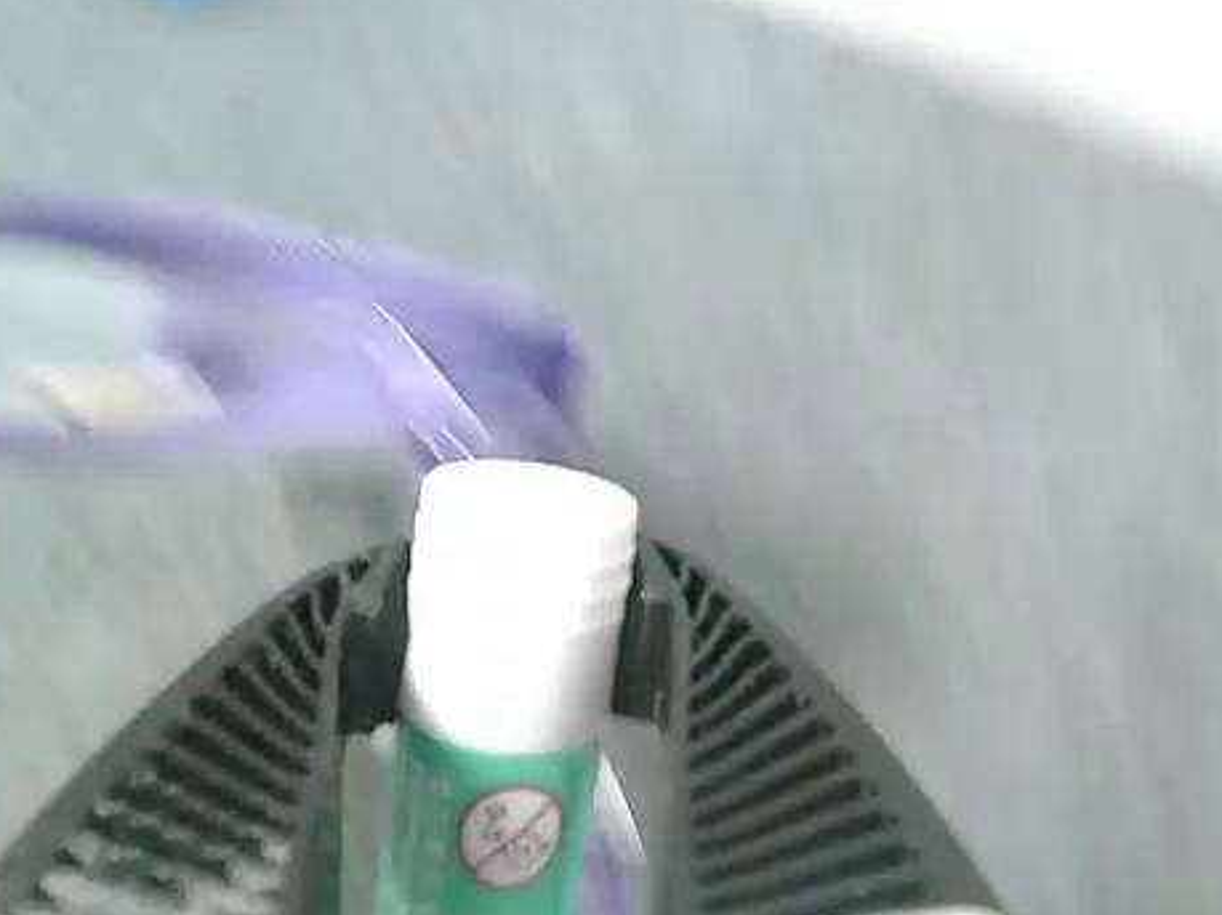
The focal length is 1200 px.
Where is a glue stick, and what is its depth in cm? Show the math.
Location: (523, 546)
Endpoints: (400, 727), (598, 752)
Apparent size = sqrt((598 - 400)^2 + (752 - 727)^2) = 200 px
Actual size ≈ 2.0 cm
Distance = focal length * actual size / apparent size = 1200 * 2.0 / 200 = 12.0 cm
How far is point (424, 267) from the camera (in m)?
0.438
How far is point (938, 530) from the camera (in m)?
0.366
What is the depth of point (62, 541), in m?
0.371
